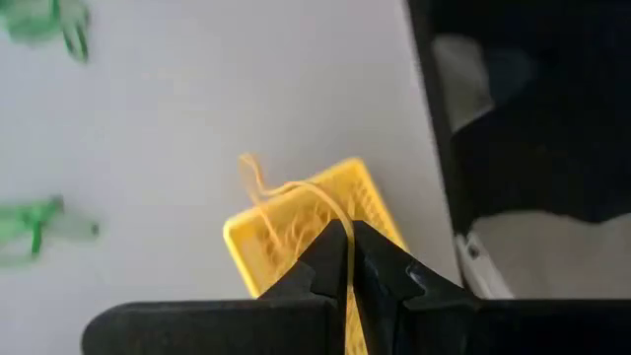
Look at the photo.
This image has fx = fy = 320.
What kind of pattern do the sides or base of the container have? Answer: Slots or small openings
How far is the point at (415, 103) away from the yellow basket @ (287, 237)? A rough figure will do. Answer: 17 centimeters
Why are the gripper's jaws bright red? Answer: They aren't red; they're black.
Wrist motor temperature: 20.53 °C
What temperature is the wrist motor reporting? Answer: 20.53 °C
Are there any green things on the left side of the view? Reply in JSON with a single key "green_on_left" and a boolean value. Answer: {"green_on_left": true}
